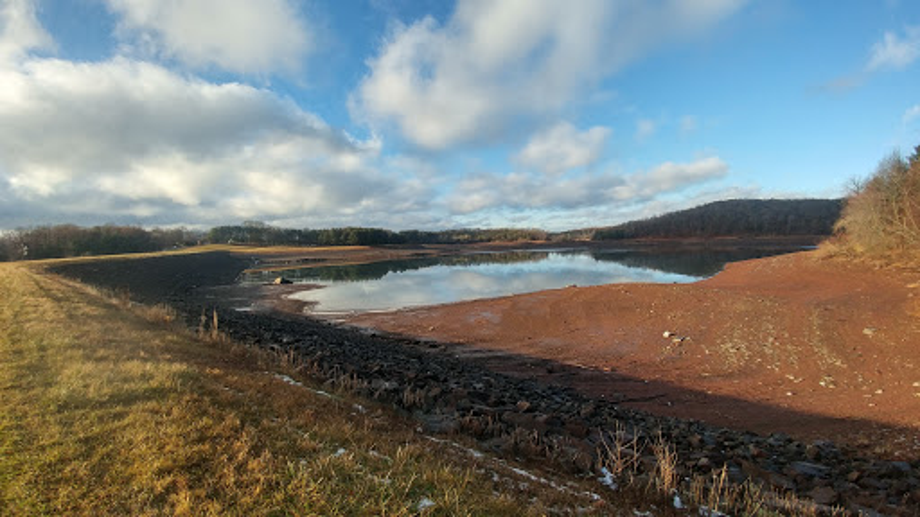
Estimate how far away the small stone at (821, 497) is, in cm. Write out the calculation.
Edge pixels: (808, 495), (838, 495)
True size ≈ 35.7 cm
Size in the image = 838 - 808 = 30 px
Focal length ≈ 410 px
Distance = focal length * true size / size in the image = 410 * 35.7 / 30 = 487.9 cm
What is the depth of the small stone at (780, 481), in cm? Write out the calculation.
Edge pixels: (768, 476), (796, 488)
True size ≈ 39.3 cm
Size in the image = sqrt((796 - 768)^2 + (488 - 476)^2) = 30 px
Distance = focal length * true size / size in the image = 410 * 39.3 / 30 = 537.1 cm
